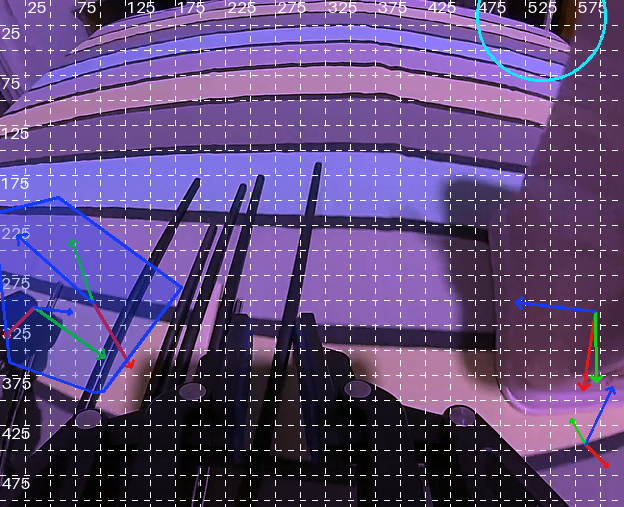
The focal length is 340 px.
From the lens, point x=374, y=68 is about 23.7 centimetres away.
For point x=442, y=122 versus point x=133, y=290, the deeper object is point x=442, y=122.
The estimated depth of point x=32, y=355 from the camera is 12.0 centimetres.
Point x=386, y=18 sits 31.2 centimetres from the camera.
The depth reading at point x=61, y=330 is 12.9 centimetres.
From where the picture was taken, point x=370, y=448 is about 6.1 centimetres away.
